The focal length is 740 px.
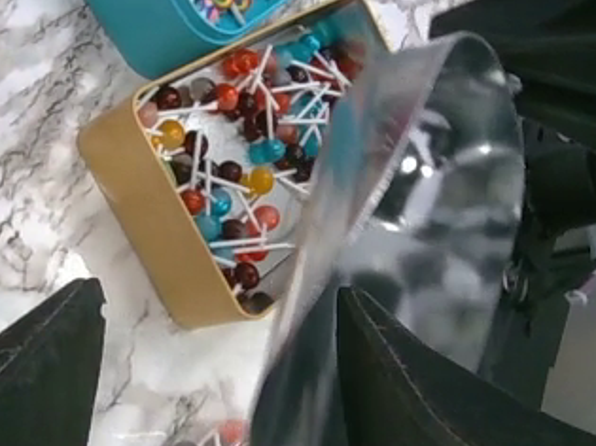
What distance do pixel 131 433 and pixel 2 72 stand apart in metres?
0.172

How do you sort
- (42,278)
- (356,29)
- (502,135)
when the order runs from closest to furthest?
(502,135) → (42,278) → (356,29)

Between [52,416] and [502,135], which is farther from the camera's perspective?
[502,135]

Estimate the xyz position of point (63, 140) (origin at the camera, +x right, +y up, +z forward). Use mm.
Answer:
(-108, 38, 335)

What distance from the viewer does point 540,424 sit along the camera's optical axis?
0.269 feet

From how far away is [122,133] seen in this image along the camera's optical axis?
12.37 inches

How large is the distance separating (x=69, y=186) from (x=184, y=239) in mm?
61

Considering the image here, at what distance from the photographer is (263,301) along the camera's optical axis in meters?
0.368

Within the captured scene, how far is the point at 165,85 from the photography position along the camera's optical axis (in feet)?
1.182

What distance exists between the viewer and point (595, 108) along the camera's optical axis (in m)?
0.176

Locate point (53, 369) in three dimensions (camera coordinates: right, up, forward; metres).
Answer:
(-0.039, -0.024, 0.117)

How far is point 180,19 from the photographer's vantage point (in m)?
0.332

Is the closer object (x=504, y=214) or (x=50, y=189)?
(x=504, y=214)

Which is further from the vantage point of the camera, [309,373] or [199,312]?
[199,312]

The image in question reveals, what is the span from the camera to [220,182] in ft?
1.209

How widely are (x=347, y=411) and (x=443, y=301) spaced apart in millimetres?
44

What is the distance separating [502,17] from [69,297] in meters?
0.130

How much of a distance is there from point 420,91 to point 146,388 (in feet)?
0.762

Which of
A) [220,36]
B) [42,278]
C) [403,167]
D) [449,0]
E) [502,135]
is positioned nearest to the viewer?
[403,167]

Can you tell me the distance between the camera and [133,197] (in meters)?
0.330

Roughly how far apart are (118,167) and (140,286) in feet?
0.196

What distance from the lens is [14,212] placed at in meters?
0.312

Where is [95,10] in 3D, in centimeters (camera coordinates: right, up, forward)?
(-10.0, 10.5, 35.7)
